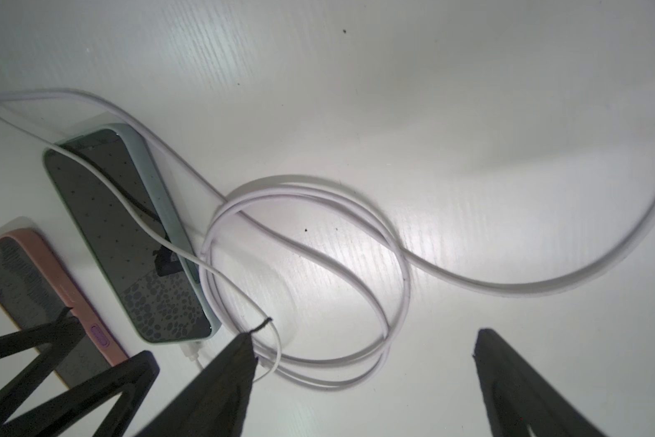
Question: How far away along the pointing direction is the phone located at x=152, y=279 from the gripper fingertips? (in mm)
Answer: 91 millimetres

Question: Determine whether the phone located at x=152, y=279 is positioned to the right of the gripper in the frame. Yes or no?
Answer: No

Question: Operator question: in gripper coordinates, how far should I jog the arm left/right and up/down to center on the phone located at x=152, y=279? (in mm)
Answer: Left: 155 millimetres, down: 57 millimetres

